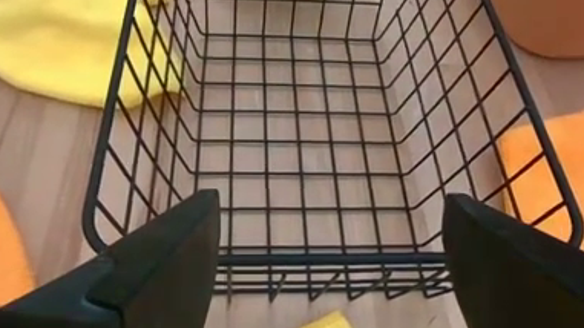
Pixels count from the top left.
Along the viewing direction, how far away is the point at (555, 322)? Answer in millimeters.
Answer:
71 mm.
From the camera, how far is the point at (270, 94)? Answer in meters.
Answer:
0.399 m.
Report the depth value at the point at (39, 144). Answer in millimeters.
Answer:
355 mm.
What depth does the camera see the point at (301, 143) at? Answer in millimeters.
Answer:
376 mm.
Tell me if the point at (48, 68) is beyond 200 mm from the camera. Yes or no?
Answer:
Yes.
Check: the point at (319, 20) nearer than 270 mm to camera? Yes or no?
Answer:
No.
